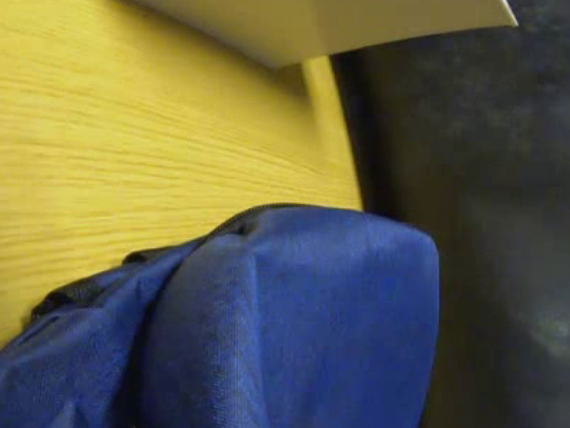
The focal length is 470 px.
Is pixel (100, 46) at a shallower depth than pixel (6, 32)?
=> No.
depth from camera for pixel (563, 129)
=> Close to 366 mm.
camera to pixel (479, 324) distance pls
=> The depth is 419 mm.
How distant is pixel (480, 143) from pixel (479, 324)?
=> Close to 204 mm.
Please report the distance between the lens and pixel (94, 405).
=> 94 mm from the camera.
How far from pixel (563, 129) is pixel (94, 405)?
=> approx 436 mm
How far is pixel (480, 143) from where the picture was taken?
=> Estimated at 415 mm.
